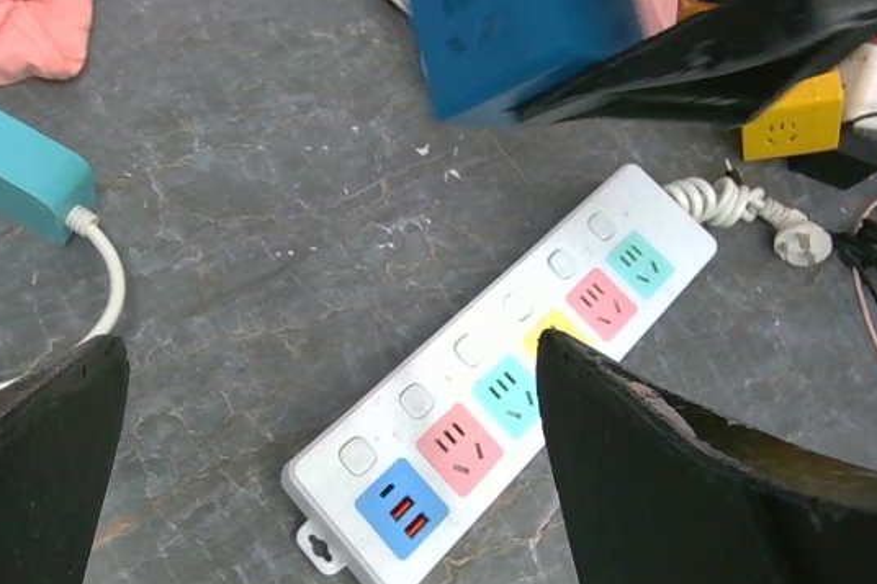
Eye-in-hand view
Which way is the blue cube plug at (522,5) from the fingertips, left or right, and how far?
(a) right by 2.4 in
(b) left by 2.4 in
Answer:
a
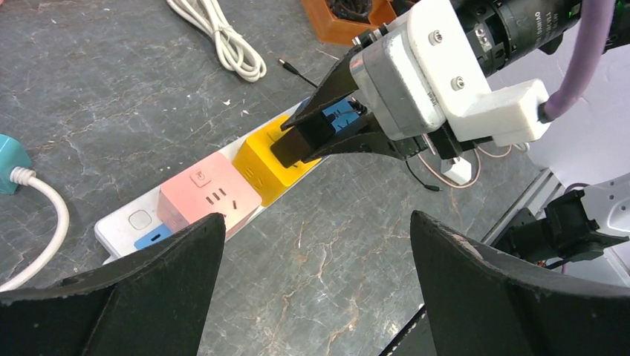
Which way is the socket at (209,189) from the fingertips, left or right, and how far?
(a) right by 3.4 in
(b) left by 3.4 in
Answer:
b
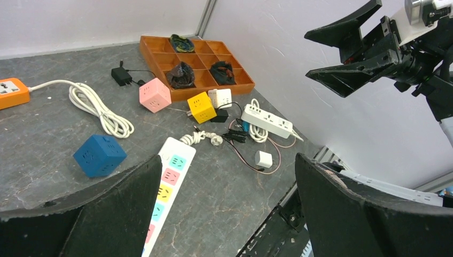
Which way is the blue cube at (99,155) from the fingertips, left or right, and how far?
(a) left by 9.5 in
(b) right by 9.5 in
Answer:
a
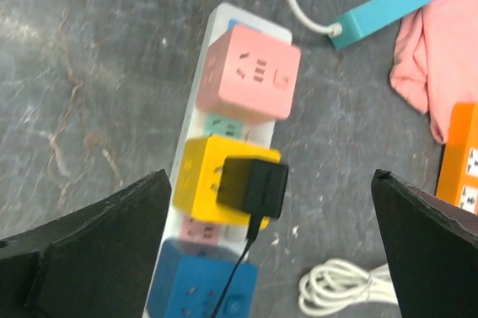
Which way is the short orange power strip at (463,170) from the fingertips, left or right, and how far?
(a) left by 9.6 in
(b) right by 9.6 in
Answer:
b
